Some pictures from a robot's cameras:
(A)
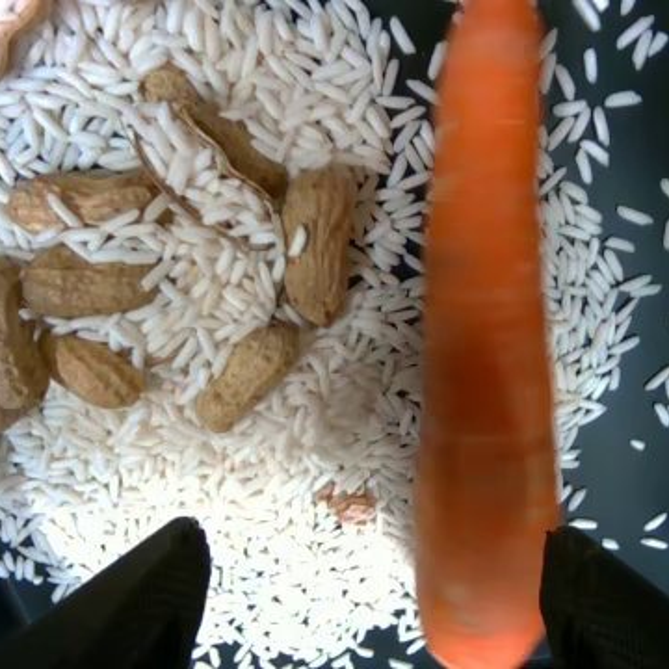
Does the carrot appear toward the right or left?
Right
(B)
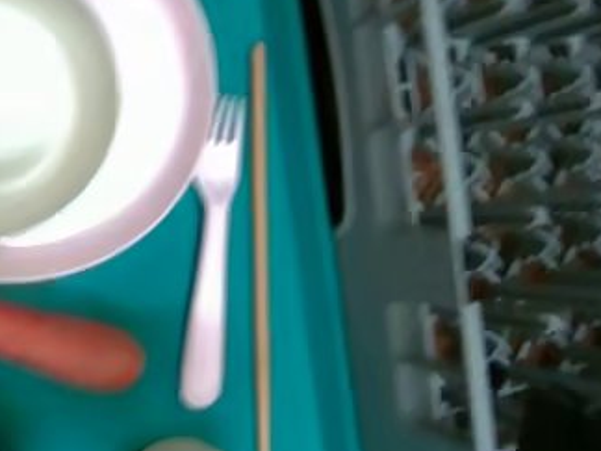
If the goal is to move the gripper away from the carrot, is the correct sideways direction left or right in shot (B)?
Right
